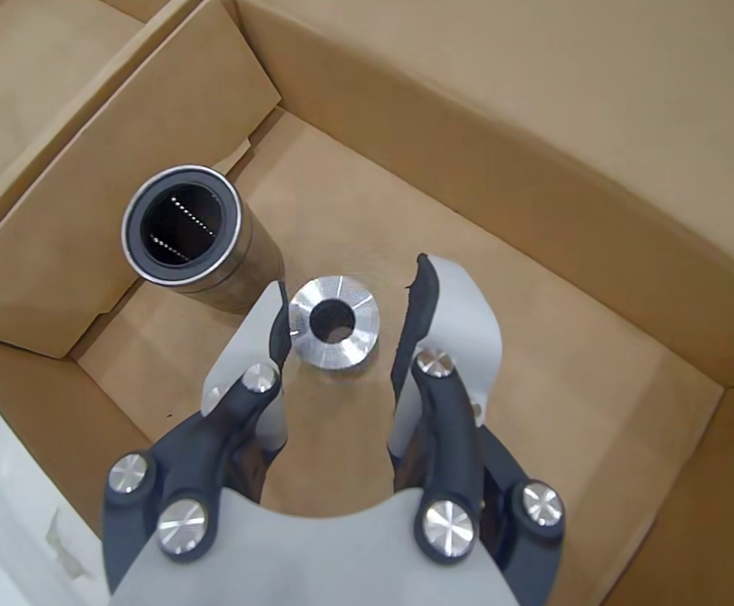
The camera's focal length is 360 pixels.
[request] Guess how far the linear bearing at (195, 237) is from the lens. Answer in cm. Answer in a sentence.
[reply] The linear bearing at (195, 237) sits 14.5 cm from the camera.
[request] Between pixel (282, 32) and pixel (42, 23), how much farther out is the latter (cm)? Answer in a sentence.
[reply] From the camera, pixel (42, 23) is more distant than pixel (282, 32) by 8.3 cm.
[request] Are the camera and pixel (327, 427) less than 14 cm apart? Answer yes or no.
[reply] no
[request] Let me know whether pixel (572, 170) is farther from the camera than 6.5 cm. Answer yes or no.
[reply] yes
[request] Is pixel (556, 129) nearer to the camera than pixel (35, 8), or the other way round? Answer in a sentence.
[reply] Between pixel (35, 8) and pixel (556, 129), the one that comes first in depth is pixel (556, 129).
[request] Say the depth of pixel (235, 405). Answer in cm. Answer in a sentence.
[reply] The camera's distance to pixel (235, 405) comes out to 7.9 cm.
